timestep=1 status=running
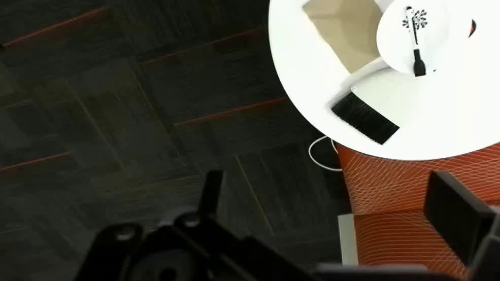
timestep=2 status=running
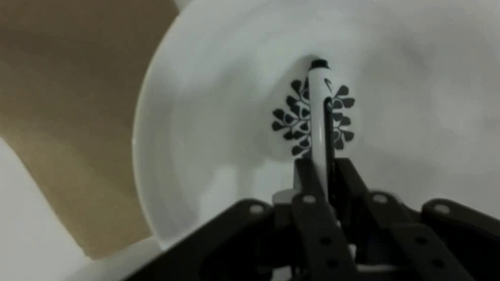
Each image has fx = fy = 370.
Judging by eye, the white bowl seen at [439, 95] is 0.16 m from the camera.
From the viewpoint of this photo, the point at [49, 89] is 0.17 m away.
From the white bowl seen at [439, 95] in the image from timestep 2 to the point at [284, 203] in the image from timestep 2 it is 0.08 m.
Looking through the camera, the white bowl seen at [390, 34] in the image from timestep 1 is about 0.64 m away.
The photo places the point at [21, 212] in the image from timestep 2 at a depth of 0.19 m.
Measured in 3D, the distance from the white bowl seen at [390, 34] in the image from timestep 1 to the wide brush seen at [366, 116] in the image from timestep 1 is 0.17 m.
